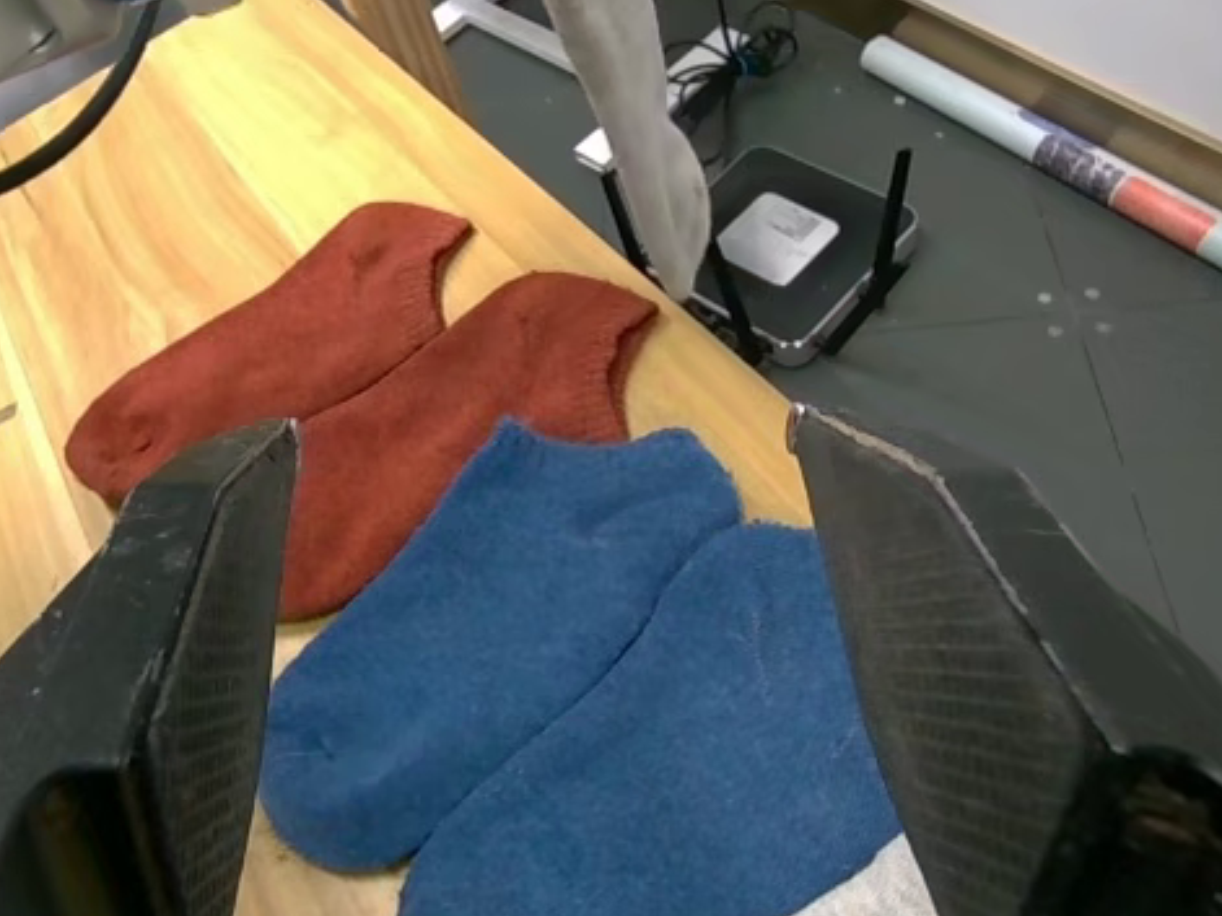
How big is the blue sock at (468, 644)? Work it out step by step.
Actual span ≈ 16.7 cm
Edge pixels: (291, 845), (651, 437)
Span in pixels = √((651 − 291)² + (845 − 437)²) = 544 px
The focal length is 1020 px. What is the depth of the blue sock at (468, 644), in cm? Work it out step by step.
Depth = focal length × actual span ÷ span in pixels = 1020 × 16.7 ÷ 544 = 31.3 cm
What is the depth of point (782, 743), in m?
0.271
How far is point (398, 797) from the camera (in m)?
0.288
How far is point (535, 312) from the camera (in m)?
0.393
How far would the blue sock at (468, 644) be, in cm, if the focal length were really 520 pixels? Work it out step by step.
Depth = focal length × actual span ÷ span in pixels = 520 × 16.7 ÷ 544 = 16.0 cm
